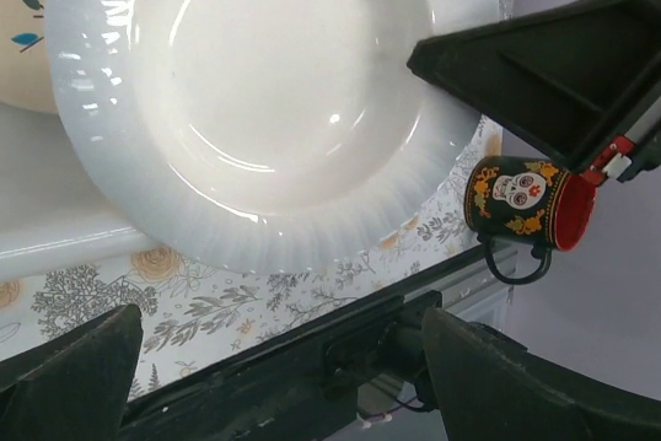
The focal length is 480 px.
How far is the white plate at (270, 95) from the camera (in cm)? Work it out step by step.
Real span ≈ 17.5 cm
Edge pixels: (60, 116), (478, 116)
Span in the image = 478 - 60 = 418 px
Distance = focal length × real span / span in the image = 480 × 17.5 / 418 = 20.1 cm
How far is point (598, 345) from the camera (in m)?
0.658
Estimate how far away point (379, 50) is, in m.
0.219
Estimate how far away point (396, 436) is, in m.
0.624
